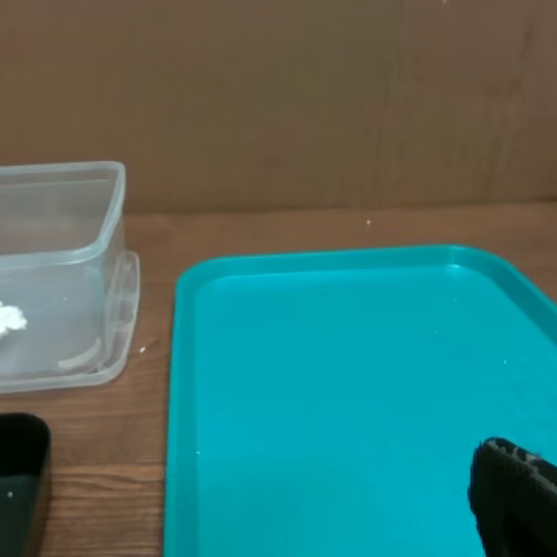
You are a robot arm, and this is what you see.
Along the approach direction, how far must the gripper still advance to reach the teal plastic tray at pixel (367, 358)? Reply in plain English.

0.235 metres from the fingertips.

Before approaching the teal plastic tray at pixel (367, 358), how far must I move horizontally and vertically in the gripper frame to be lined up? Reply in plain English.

Go 0.098 metres right and 0.142 metres down.

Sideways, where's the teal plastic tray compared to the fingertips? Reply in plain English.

Should be 0.098 metres right.

